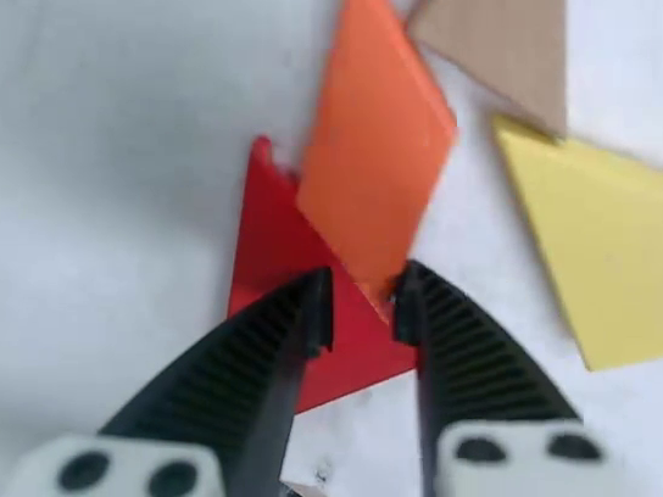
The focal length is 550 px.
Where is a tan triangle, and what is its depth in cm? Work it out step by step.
Position in the image: (508, 15)
Edge pixels: (407, 23), (564, 23)
Span in pixels = 564 - 407 = 157 px
Physical span ≈ 2.4 cm
Distance from the camera = focal length · physical span / span in pixels = 550 · 2.4 / 157 = 8.4 cm
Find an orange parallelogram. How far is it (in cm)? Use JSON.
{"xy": [375, 156], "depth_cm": 10.6}
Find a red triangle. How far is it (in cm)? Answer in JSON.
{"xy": [284, 266], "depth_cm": 12.5}
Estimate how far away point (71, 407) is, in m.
0.169
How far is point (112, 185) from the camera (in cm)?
11.5
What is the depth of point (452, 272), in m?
0.125
